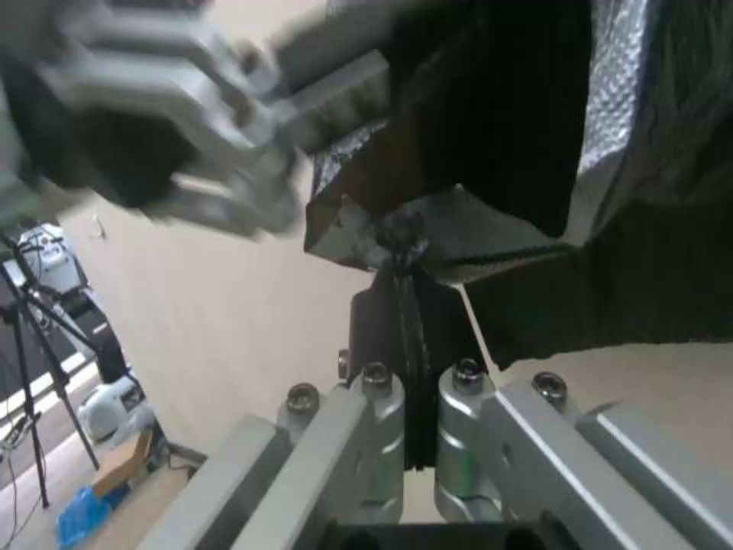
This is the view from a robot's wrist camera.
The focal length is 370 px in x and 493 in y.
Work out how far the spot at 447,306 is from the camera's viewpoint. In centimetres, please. about 12.3 centimetres
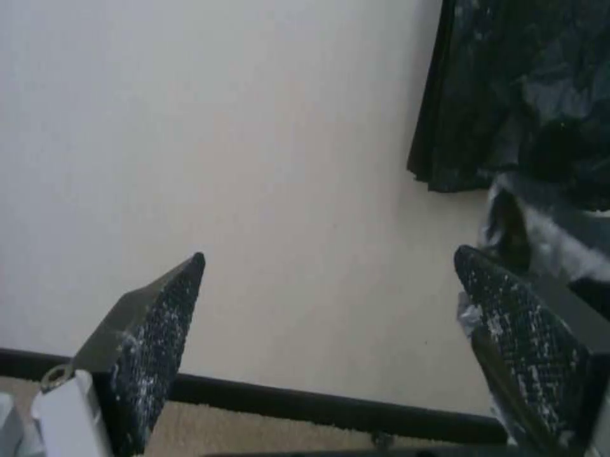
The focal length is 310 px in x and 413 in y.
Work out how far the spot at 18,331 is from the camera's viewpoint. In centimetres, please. about 67.4 centimetres
